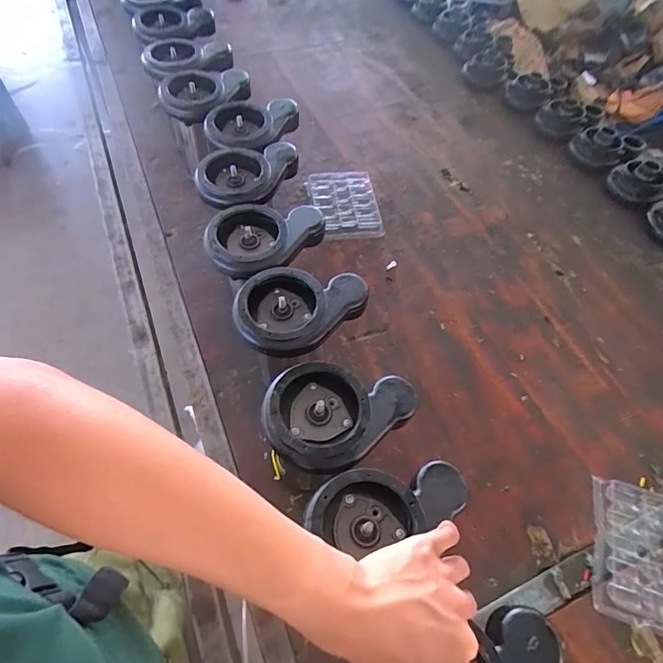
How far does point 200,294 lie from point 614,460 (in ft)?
2.383

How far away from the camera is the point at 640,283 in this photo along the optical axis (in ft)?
2.801

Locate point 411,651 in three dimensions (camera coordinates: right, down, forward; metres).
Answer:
(0.054, 0.216, 0.290)

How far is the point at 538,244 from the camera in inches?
35.01

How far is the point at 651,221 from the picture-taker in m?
0.931

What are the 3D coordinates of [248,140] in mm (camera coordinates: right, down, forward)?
(-139, -319, 716)

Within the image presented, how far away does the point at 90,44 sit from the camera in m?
1.213

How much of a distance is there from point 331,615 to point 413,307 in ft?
1.904

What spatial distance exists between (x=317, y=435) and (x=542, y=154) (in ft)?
3.244

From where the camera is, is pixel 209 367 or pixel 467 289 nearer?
pixel 209 367

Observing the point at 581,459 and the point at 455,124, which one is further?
the point at 455,124

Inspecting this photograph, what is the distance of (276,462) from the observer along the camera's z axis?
0.593 m

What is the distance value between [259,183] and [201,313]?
23.9cm

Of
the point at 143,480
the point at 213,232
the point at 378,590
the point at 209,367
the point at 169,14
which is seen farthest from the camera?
the point at 169,14

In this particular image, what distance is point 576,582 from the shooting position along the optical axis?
1.809ft

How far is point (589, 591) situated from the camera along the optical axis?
547 mm

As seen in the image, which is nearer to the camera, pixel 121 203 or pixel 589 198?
pixel 121 203

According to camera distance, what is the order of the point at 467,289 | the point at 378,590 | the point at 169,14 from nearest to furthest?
the point at 378,590 < the point at 467,289 < the point at 169,14

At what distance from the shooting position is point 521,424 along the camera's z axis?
67.0 cm

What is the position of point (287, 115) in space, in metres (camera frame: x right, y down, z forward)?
(-0.078, -0.384, 0.764)

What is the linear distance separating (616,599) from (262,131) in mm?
845

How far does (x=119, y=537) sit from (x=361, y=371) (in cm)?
50.7

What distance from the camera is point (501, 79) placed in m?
1.253
